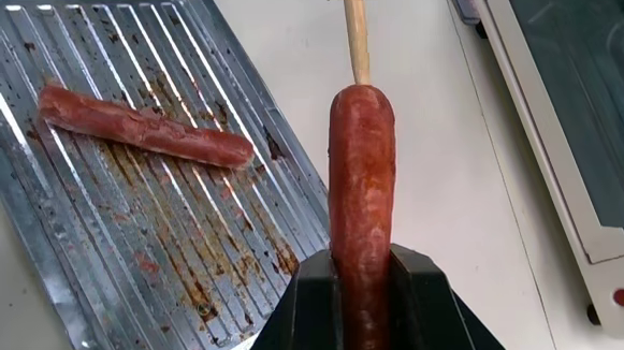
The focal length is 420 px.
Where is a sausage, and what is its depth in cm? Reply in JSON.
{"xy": [70, 111], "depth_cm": 17.6}
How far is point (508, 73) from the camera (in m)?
0.358
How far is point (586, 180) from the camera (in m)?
0.319
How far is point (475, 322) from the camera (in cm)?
6.9
